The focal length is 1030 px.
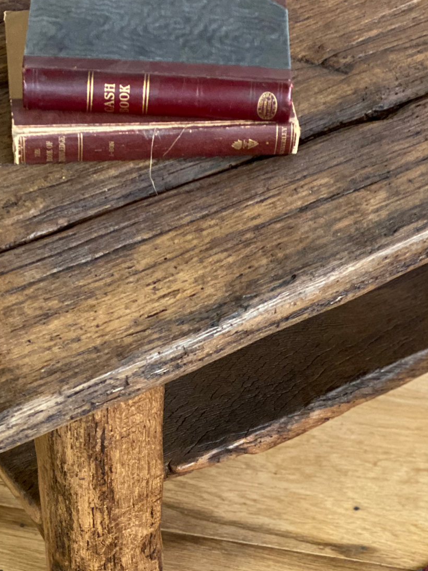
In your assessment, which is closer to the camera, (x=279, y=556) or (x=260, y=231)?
(x=260, y=231)

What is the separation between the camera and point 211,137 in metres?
0.82

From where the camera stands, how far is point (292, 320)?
776 millimetres

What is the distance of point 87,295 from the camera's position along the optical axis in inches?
29.2

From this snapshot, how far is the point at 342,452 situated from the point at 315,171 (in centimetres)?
48

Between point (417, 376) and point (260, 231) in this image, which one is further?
point (417, 376)

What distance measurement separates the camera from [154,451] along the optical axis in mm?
844

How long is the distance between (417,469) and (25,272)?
0.62 m

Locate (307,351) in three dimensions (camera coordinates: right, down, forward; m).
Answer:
(0.09, 0.07, 1.02)

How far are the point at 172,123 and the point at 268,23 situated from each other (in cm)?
12

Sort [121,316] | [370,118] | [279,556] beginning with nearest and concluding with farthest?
[121,316], [370,118], [279,556]

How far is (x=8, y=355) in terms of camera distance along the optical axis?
2.29ft

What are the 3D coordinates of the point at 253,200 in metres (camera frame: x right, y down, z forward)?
(0.03, -0.07, 0.81)

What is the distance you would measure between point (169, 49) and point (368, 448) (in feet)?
1.97

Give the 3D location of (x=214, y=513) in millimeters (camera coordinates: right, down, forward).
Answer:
(1, 259, 1156)

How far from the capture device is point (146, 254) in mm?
771

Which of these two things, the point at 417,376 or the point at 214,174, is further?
the point at 417,376

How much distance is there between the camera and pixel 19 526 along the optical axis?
113 cm

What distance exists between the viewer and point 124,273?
757mm

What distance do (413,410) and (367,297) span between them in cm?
24

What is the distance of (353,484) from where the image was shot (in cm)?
118

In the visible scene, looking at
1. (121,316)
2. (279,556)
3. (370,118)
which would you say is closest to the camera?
(121,316)

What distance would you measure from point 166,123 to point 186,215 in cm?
7
